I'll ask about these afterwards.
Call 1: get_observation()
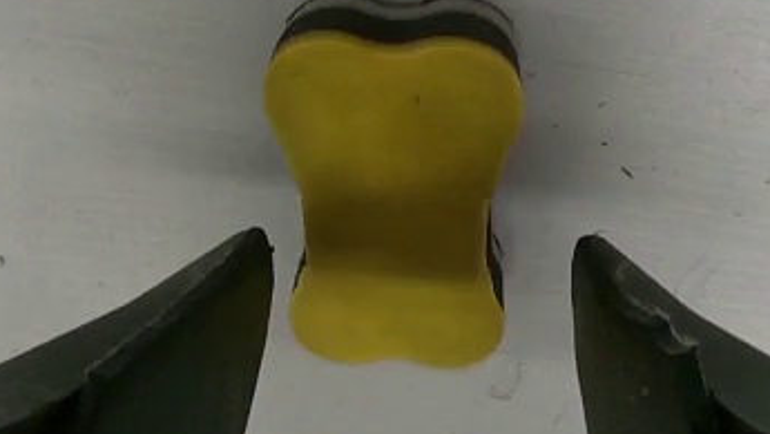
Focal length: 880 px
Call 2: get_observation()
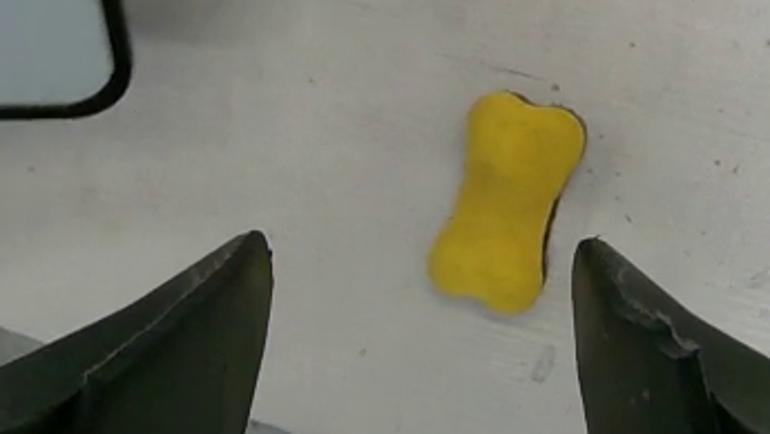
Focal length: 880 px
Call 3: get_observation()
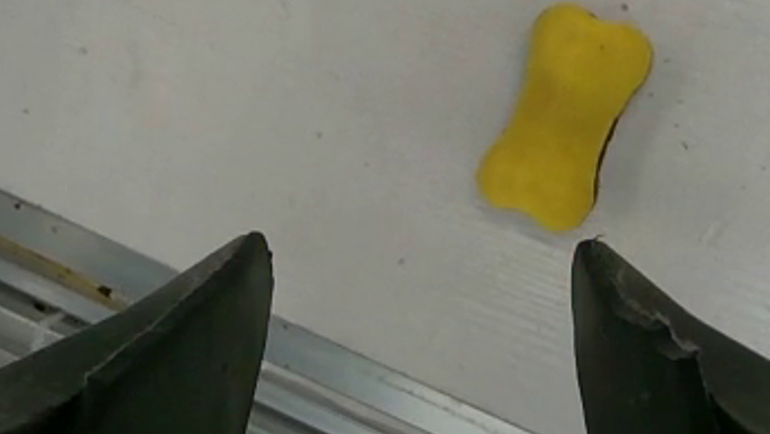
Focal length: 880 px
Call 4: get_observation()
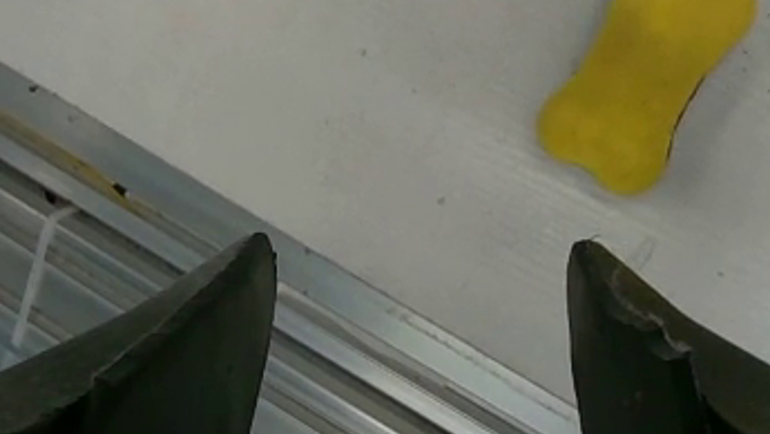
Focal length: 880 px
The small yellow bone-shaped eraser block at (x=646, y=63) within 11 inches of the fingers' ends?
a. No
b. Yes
b
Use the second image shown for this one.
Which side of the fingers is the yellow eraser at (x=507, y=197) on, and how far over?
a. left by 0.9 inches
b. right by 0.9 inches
b
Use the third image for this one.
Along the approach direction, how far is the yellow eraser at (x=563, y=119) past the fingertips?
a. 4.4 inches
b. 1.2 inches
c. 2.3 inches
a
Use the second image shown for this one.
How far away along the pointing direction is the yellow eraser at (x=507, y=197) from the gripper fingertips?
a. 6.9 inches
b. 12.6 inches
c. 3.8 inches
c
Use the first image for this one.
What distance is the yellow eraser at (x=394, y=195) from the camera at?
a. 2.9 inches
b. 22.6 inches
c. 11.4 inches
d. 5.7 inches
d
